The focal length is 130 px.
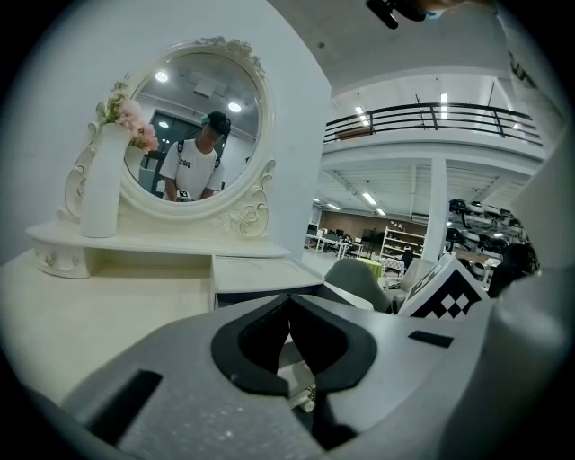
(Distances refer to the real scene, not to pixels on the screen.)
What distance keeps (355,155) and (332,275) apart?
8.018 ft

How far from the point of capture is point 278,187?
1.812 ft

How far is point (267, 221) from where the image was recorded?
1.725 feet

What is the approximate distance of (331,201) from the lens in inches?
205.10

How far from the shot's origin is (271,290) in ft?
0.771

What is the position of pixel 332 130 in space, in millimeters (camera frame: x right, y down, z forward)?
(1134, -2431, 2877)

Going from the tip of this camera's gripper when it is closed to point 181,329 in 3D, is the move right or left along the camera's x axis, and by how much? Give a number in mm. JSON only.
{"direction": "left", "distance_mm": 61}

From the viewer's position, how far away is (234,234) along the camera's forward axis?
448 mm

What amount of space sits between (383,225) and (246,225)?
21.519 ft

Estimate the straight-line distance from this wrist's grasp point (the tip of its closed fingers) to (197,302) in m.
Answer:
0.264

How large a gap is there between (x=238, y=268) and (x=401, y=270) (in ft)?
17.042

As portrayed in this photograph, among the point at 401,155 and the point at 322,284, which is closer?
the point at 322,284

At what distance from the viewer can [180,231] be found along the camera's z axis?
331 mm

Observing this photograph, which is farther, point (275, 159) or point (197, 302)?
point (275, 159)

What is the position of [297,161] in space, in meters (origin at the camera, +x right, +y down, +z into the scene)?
(0.050, -0.319, 0.611)

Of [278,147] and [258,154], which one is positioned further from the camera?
[278,147]

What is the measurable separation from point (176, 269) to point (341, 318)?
41.6cm

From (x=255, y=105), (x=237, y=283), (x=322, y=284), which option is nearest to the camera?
(x=237, y=283)

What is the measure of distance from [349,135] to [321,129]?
267.6 centimetres

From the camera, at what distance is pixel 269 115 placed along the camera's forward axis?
432 mm

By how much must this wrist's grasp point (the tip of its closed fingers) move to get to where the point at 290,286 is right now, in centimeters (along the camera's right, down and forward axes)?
(-0.2, 6.3, 14.8)

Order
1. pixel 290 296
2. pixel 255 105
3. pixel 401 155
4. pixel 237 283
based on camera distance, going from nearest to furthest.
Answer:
pixel 290 296 < pixel 237 283 < pixel 255 105 < pixel 401 155

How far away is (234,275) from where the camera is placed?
24.3 centimetres

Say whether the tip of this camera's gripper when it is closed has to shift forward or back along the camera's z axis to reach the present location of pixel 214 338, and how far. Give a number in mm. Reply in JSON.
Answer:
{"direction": "back", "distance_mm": 63}

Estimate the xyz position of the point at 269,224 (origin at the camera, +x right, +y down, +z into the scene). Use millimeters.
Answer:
(-72, -15, 554)

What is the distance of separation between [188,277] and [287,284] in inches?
10.48

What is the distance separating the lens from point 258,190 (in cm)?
47.5
